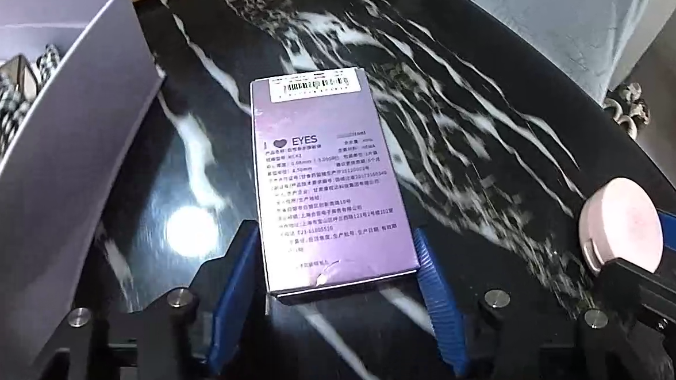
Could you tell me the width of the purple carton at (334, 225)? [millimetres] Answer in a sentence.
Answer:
The physical width of the purple carton at (334, 225) comes out to 49 mm.
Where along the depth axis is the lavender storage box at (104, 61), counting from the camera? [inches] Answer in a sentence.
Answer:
The lavender storage box at (104, 61) lies at roughly 4.6 in from the camera.
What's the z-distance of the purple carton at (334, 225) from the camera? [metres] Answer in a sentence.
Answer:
The estimated depth of the purple carton at (334, 225) from the camera is 0.114 m.
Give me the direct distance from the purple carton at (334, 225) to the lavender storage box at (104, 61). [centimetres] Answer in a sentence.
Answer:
A string stretched from the purple carton at (334, 225) to the lavender storage box at (104, 61) would measure 10.8 cm.
